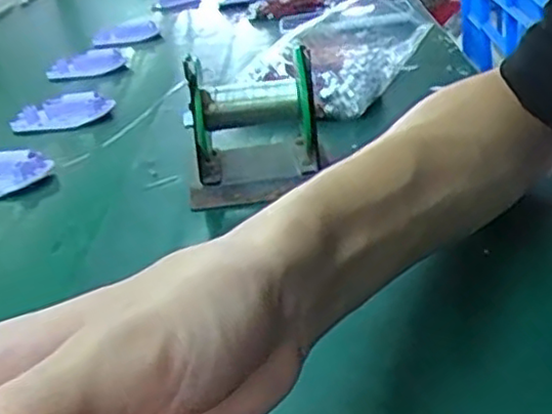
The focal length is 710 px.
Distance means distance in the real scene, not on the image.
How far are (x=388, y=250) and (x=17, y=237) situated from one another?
38.6 centimetres

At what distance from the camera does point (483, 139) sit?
33.7cm

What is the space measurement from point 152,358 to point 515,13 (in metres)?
0.619

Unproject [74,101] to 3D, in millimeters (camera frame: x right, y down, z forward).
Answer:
(-186, -97, 670)

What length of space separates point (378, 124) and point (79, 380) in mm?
474

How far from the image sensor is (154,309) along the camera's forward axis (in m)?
0.172

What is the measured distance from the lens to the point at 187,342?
168mm

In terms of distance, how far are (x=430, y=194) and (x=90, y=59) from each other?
2.020ft

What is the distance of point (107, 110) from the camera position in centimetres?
66.4

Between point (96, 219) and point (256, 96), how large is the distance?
0.134m

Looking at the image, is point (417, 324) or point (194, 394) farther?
point (417, 324)

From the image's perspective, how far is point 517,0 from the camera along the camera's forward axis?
67.5 centimetres

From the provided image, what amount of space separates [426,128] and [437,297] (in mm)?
86

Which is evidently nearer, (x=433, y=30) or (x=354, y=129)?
(x=354, y=129)

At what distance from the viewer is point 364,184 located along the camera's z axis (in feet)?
0.896

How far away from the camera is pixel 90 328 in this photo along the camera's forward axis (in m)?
0.167

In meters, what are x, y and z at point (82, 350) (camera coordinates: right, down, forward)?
(-0.042, 0.031, 0.156)

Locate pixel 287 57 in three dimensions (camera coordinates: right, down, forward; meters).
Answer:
(0.010, -0.127, 0.605)

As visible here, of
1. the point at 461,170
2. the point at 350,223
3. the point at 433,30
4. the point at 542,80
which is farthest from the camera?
the point at 433,30

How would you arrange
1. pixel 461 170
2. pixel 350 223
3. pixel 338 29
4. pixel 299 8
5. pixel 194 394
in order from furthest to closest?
pixel 299 8
pixel 338 29
pixel 461 170
pixel 350 223
pixel 194 394

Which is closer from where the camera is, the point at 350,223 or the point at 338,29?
the point at 350,223

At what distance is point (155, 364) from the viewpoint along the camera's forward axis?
0.159 meters

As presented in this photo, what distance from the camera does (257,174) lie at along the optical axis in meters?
0.475
